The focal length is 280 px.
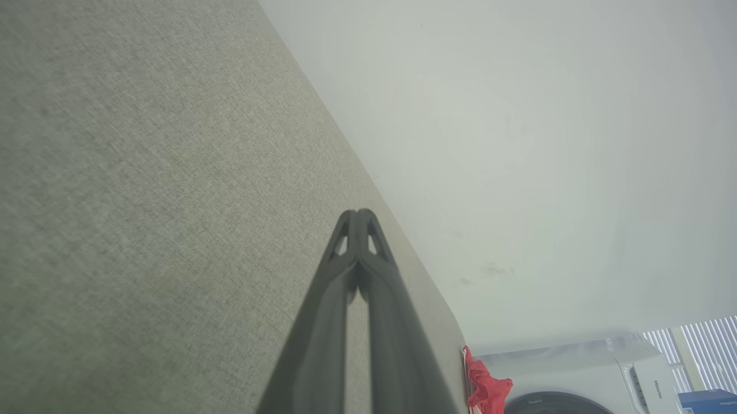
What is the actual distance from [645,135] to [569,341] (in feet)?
2.80

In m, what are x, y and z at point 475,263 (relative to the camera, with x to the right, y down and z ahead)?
(0.331, 0.201, 0.867)

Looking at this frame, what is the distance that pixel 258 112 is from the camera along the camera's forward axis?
0.25 m

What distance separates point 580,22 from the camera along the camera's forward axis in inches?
19.02

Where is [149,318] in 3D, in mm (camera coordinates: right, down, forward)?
(-109, 60, 134)

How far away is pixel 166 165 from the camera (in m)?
0.16

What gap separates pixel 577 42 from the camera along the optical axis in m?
0.50

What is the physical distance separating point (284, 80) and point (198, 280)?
231mm

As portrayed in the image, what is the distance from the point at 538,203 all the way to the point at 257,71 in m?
0.72

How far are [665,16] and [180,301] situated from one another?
2.608ft

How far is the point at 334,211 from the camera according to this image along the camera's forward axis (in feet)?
0.98

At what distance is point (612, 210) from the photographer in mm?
701

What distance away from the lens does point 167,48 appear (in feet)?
0.62

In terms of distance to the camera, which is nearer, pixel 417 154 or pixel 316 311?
pixel 316 311

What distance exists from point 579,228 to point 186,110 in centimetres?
90.3

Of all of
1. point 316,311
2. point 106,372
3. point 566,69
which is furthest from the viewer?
point 566,69

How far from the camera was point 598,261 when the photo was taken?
0.81 meters

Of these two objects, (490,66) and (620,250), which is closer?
(490,66)

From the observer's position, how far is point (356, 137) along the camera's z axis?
0.66m

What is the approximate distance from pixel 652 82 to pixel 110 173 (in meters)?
0.82

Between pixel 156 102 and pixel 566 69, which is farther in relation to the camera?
pixel 566 69

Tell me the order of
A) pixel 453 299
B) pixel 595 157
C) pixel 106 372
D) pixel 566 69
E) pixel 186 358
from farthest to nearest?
pixel 453 299 → pixel 595 157 → pixel 566 69 → pixel 186 358 → pixel 106 372

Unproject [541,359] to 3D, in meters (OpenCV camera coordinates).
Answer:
(0.707, 0.661, 1.119)
